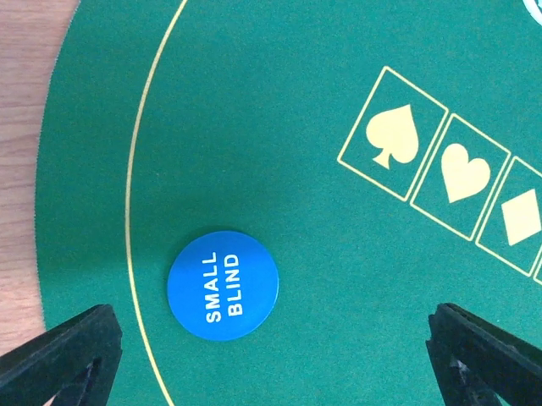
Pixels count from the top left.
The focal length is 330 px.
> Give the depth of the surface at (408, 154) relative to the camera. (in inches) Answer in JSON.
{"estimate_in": 6.6}
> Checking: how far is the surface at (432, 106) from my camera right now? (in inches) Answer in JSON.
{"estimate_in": 6.7}
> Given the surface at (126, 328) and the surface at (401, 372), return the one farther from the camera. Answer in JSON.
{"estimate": "surface at (401, 372)"}
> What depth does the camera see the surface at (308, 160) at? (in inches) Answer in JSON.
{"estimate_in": 6.2}
